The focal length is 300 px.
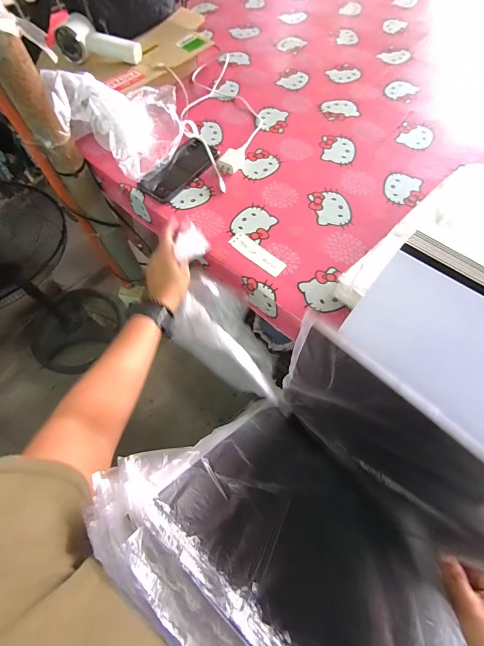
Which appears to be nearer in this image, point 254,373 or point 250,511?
point 250,511

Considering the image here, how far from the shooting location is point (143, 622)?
17.4cm

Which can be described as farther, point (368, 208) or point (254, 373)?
point (368, 208)

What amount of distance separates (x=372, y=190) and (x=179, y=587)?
62.8 cm

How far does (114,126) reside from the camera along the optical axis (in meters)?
0.572

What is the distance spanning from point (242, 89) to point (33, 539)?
0.860 metres

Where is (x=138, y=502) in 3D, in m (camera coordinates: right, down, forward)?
(-0.072, 0.125, 0.208)

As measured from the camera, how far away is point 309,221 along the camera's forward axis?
1.749 feet

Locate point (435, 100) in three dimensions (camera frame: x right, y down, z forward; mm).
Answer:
(430, -494, 666)

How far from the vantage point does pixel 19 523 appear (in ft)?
0.622

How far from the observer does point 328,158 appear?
0.600 meters

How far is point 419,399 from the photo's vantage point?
0.202 metres

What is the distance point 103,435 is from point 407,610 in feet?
1.093

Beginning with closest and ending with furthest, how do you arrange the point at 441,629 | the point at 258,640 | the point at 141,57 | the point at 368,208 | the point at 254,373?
the point at 258,640 < the point at 441,629 < the point at 254,373 < the point at 368,208 < the point at 141,57

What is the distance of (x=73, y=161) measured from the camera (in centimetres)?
57.4

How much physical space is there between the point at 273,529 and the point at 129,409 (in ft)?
0.764

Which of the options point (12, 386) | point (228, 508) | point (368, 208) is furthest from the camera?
point (12, 386)

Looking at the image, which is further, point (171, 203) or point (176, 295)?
point (171, 203)

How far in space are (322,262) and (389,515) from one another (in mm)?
369

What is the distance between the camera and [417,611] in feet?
0.891

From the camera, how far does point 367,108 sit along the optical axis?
0.654m

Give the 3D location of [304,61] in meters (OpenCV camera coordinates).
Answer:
(0.154, -0.640, 0.733)

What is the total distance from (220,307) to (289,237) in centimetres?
17.3
